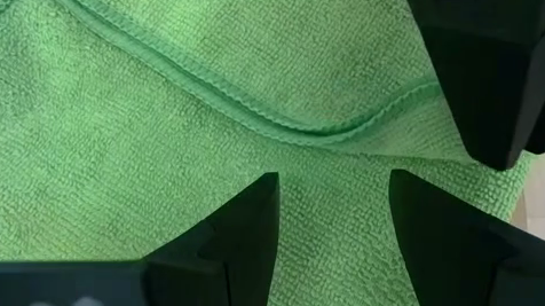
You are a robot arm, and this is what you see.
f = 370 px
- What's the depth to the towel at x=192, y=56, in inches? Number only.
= 5.4
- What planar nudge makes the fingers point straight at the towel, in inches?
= 2.0 left, 1.2 up
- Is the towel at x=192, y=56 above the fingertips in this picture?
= yes
